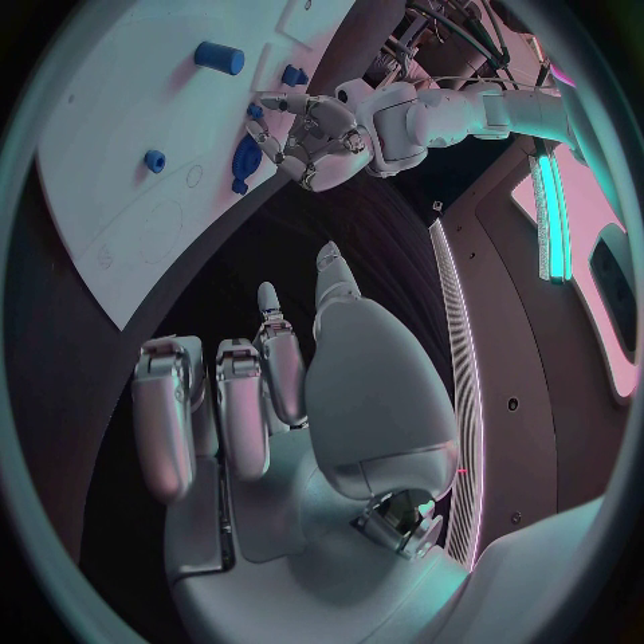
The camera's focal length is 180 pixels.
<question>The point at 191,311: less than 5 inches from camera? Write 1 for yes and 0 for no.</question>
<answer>0</answer>
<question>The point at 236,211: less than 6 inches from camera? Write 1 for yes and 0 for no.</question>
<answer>0</answer>
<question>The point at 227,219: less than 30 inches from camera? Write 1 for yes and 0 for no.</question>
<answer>1</answer>
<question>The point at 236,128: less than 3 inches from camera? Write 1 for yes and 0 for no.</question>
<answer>0</answer>
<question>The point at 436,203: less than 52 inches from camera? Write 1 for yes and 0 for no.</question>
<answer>0</answer>
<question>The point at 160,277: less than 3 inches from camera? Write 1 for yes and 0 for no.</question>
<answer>0</answer>
